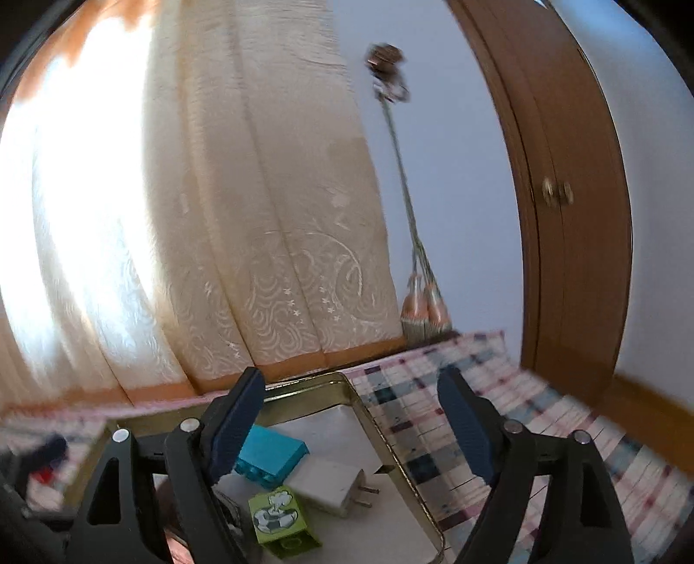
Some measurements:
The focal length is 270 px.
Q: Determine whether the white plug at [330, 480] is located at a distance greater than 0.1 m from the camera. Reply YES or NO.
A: YES
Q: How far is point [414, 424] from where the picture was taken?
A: Approximately 0.224 m
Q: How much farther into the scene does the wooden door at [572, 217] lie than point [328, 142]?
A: Approximately 0.216 m
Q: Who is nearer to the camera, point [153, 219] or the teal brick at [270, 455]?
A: The teal brick at [270, 455]
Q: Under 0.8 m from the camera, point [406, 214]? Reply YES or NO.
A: YES
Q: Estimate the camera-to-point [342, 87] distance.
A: Approximately 0.246 m
